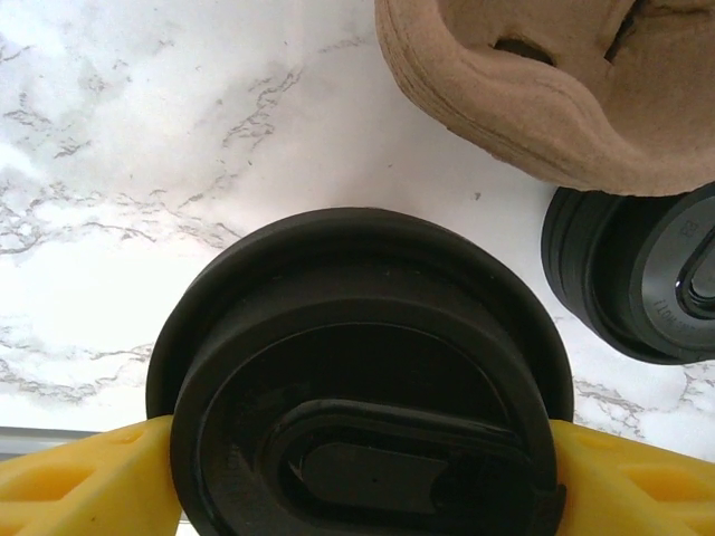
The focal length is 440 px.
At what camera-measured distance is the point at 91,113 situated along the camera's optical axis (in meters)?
0.179

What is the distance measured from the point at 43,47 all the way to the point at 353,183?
0.437 ft

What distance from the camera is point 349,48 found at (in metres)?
0.173

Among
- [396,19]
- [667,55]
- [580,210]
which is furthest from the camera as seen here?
[580,210]

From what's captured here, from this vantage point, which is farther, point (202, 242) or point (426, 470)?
point (202, 242)

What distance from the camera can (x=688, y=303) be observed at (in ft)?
0.510

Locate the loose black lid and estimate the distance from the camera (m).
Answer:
[637,279], 0.150 m

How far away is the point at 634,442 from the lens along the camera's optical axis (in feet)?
0.255

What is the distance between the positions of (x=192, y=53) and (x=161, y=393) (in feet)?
0.454

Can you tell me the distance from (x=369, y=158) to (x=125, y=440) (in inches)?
5.48

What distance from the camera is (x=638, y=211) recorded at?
5.85 inches

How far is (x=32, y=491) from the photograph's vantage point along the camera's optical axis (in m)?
0.069

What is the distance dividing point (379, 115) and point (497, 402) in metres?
0.134

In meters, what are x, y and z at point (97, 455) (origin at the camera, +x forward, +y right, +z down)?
(0.073, -0.044, 0.031)

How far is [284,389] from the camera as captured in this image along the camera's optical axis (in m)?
0.080

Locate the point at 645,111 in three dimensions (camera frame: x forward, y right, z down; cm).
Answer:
(12.3, 8.1, -4.5)

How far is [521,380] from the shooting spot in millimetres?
76

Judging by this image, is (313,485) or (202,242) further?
(202,242)
